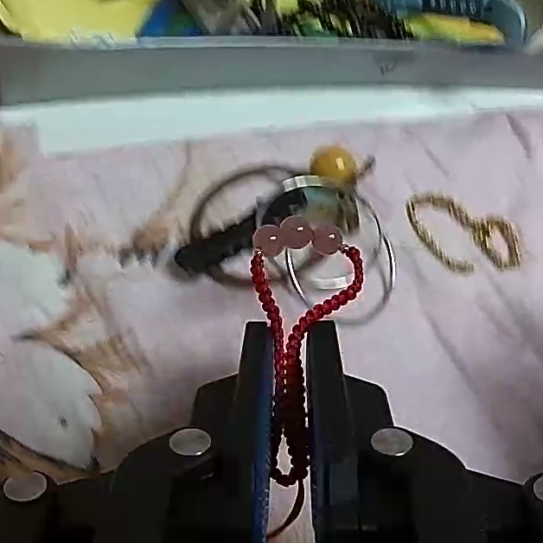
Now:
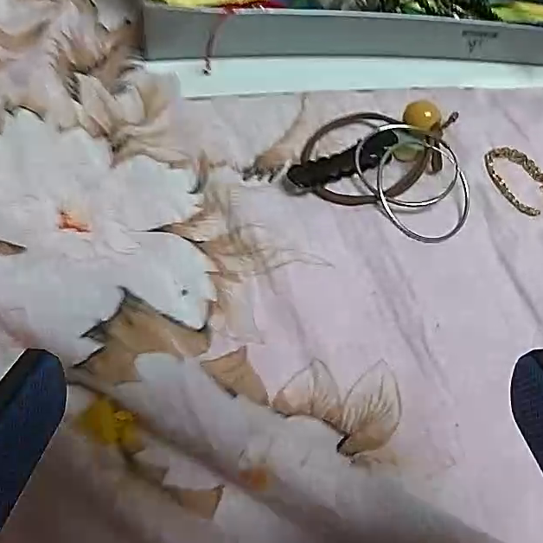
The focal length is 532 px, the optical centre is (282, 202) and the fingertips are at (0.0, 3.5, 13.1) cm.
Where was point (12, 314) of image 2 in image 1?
out of view
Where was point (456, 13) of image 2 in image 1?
[364, 32]
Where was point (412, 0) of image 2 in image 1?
[312, 18]
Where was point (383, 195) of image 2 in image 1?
[292, 270]
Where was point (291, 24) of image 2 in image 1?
[171, 57]
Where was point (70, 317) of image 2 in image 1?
out of view
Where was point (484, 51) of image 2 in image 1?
[396, 75]
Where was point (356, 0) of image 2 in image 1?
[248, 20]
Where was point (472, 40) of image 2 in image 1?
[384, 65]
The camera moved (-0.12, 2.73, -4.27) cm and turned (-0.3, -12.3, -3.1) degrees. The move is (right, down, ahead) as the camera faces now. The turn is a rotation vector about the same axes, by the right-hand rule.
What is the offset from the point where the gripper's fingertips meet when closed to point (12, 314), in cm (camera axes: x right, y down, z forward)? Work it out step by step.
Match in image 1: out of view, so can't triangulate
Estimated depth: about 14.9 cm
Right of the camera: about -8.5 cm
Down from the camera: about 3.5 cm
From the fingertips = (right, down, depth) - fingertips = (-8.5, 3.5, 14.9) - (0.0, 3.5, 13.1) = (-8.5, 0.0, 1.8) cm
Would the fingertips close on that exact spot? no
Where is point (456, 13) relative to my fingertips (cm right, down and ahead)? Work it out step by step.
Match in image 1: (364, 32)
Lens distortion: too large to triangulate
Estimated depth: about 30.9 cm
Right of the camera: about 11.0 cm
Down from the camera: about -12.0 cm
From the fingertips = (right, down, depth) - fingertips = (11.0, -12.0, 30.9) - (0.0, 3.5, 13.1) = (11.0, -15.5, 17.8) cm
Would the fingertips close on that exact spot? no
